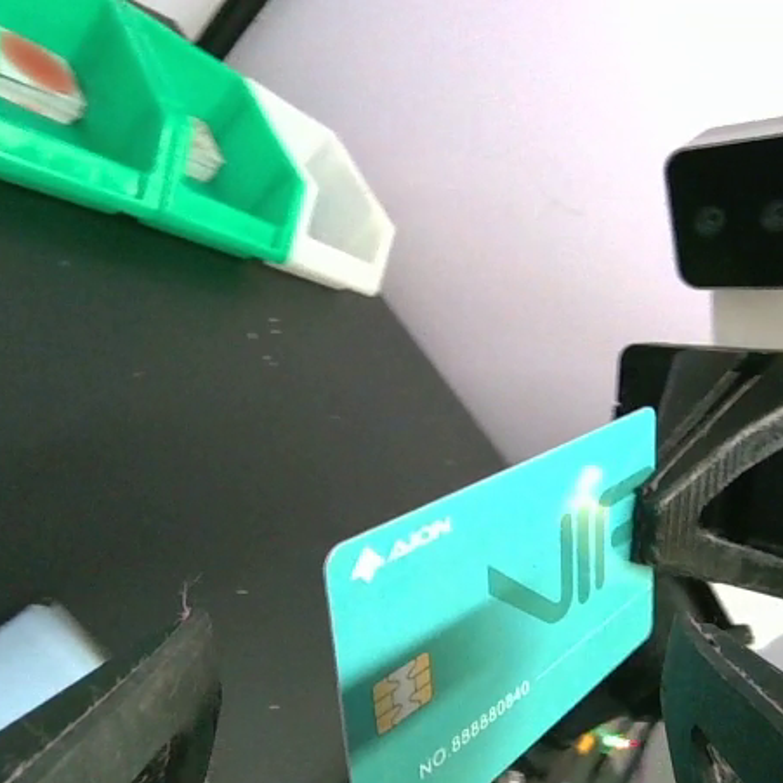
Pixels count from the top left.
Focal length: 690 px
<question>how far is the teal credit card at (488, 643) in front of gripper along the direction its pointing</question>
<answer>About 0.9 cm.</answer>
